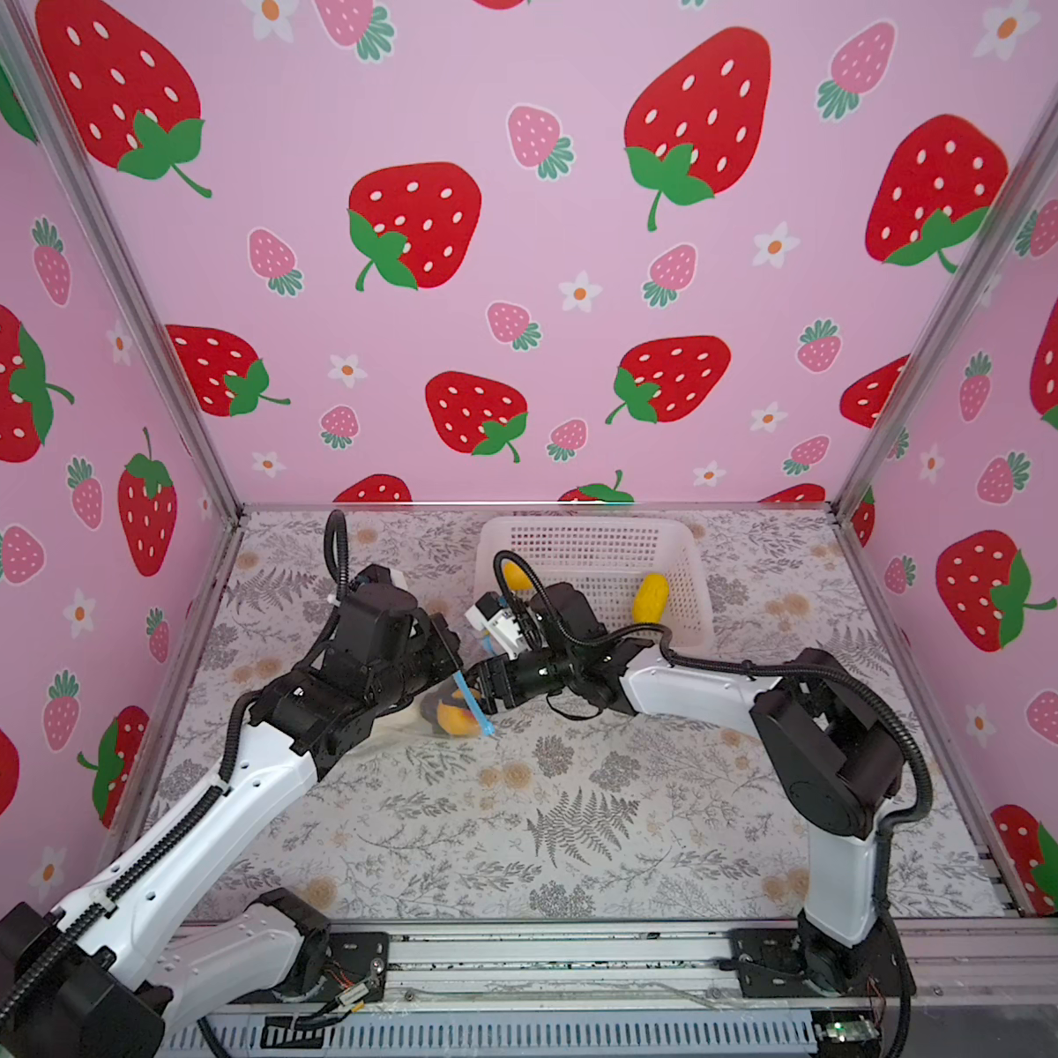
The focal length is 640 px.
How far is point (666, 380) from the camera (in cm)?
106.9
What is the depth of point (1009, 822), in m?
0.875
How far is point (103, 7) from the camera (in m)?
0.700
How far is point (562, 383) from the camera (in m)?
1.085
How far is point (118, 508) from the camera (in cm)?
92.3
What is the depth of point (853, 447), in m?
1.177
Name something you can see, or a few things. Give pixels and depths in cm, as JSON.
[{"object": "aluminium rail base", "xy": [968, 989], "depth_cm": 74.0}]
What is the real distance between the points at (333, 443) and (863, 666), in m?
0.972
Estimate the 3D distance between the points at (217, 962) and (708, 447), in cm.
104.4
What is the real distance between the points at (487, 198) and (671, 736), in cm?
79.3
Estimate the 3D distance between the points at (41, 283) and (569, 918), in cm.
100.5
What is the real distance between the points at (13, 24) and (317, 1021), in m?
1.135
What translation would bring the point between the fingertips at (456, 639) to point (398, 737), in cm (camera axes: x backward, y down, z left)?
-14.8, 15.8, 9.5
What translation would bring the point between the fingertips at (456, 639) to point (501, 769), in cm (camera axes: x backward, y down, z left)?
-13.5, 19.9, -5.4
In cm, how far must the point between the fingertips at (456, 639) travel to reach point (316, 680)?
24.8
